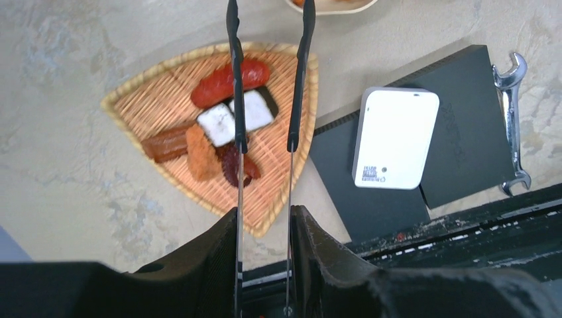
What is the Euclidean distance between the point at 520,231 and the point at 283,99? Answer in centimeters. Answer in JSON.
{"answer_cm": 35.9}
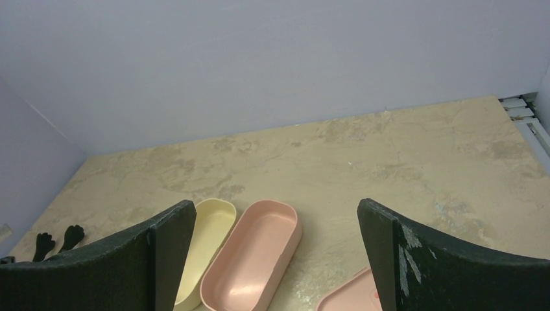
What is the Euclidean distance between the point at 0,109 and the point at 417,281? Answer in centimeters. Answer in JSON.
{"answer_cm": 100.2}
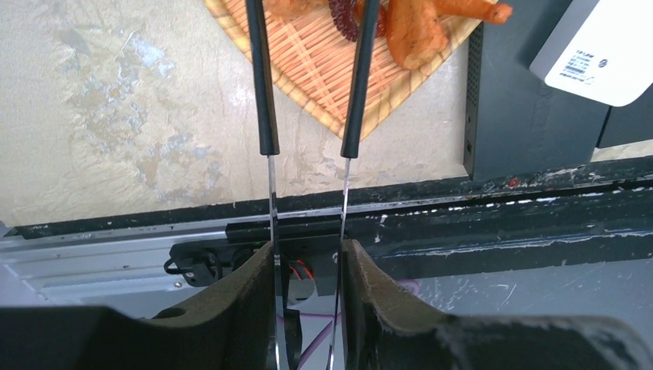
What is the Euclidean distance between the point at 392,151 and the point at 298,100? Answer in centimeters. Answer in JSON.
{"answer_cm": 10.7}
